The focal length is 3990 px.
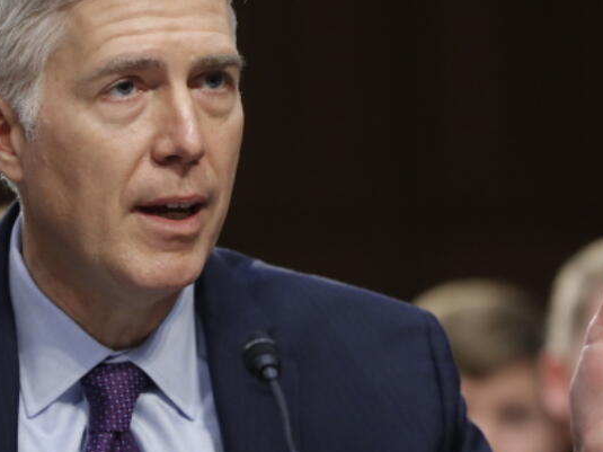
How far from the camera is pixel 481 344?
9442 mm

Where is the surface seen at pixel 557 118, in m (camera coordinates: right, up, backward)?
(1.18, 0.49, -18.47)

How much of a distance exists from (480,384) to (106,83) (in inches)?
181

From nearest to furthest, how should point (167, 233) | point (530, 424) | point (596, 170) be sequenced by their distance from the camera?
point (167, 233) → point (530, 424) → point (596, 170)

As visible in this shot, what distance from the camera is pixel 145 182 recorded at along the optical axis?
193 inches

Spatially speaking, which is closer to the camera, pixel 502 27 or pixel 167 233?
pixel 167 233

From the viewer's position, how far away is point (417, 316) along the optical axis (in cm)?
542

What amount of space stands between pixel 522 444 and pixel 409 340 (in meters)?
4.13

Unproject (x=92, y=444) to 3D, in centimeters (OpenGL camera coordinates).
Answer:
(-26, -27, -498)

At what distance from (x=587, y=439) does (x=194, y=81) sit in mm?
962

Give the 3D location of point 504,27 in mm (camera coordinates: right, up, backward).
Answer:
(943, 922, -18586)

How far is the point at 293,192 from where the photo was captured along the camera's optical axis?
18430 mm

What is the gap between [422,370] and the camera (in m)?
5.28

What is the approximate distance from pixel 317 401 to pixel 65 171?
17.2 inches

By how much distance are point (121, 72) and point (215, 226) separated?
225mm

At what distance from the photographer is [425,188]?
18591 mm

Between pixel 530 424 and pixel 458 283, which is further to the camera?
pixel 458 283

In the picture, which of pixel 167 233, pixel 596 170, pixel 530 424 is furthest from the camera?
pixel 596 170

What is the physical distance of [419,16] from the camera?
1856cm

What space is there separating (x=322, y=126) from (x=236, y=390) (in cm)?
1347

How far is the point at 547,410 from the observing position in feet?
31.1

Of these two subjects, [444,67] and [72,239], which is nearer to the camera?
[72,239]

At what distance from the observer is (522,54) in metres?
18.5
